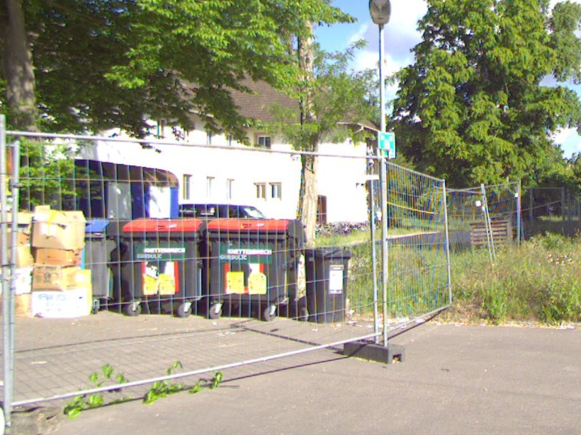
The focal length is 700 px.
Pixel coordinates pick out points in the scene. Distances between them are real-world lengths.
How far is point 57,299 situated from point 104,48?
21.5 ft

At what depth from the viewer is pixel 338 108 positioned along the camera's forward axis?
20474 mm

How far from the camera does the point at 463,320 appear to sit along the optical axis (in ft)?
31.3

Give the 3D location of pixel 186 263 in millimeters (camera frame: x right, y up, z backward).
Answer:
(-1477, -649, -10716)

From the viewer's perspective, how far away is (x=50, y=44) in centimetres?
1513

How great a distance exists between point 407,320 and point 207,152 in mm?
38174

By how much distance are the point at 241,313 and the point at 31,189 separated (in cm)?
505

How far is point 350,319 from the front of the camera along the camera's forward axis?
9737mm

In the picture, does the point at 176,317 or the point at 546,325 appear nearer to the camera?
the point at 546,325

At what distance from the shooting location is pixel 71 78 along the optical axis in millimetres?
15048

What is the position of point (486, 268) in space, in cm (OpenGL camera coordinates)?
(347, -87, -1199)

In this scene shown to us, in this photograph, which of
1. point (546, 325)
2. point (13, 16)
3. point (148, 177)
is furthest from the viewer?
point (148, 177)

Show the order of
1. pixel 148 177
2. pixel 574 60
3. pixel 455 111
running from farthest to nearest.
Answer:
pixel 574 60, pixel 455 111, pixel 148 177

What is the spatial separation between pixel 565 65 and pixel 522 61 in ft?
54.0

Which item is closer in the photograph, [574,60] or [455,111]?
[455,111]

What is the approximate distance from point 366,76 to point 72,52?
747 cm

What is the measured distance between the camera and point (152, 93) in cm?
1548

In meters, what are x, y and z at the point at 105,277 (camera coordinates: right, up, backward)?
(-2.84, -0.90, -11.68)

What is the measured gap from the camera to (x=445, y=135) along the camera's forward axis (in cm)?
4474

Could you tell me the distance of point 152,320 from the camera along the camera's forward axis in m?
9.89

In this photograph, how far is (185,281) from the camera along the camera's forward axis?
10.8 meters

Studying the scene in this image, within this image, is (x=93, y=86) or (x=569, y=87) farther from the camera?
(x=569, y=87)

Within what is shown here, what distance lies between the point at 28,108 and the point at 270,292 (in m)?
5.79
